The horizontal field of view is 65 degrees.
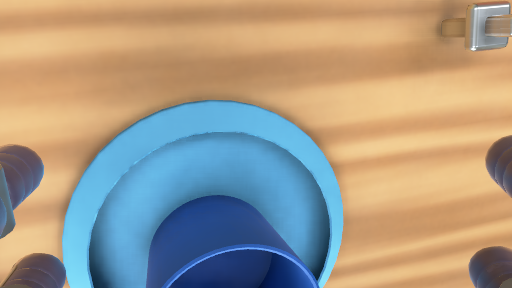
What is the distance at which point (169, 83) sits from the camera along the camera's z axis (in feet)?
0.77

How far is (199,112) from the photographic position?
232 millimetres

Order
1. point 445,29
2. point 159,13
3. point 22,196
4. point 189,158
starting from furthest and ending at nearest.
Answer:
point 445,29, point 189,158, point 159,13, point 22,196

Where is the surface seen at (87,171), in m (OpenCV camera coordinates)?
(-0.094, 0.015, 0.227)

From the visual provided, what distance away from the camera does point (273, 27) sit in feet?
0.79

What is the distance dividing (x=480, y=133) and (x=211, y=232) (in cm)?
22.1

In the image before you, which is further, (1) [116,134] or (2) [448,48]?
(2) [448,48]

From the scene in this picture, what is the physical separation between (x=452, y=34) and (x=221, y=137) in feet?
0.53

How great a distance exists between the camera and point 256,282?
0.27m

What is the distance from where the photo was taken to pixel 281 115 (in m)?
0.26

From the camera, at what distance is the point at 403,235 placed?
1.000 ft

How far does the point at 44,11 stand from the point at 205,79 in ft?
0.30

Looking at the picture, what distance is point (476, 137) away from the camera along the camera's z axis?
301mm

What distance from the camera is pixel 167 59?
0.756ft

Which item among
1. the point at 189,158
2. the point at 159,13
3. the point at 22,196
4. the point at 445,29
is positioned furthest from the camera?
the point at 445,29

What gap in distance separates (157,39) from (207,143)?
0.07 m

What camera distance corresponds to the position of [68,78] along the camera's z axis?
0.22 metres

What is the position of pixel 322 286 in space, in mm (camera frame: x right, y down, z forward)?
(47, 101, 286)

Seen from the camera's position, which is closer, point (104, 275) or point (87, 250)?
point (87, 250)

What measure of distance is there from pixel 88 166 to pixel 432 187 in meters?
0.24

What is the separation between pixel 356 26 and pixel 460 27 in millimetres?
64

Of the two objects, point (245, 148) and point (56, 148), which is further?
point (245, 148)

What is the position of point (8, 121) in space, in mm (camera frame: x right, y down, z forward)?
(-132, -12, 217)
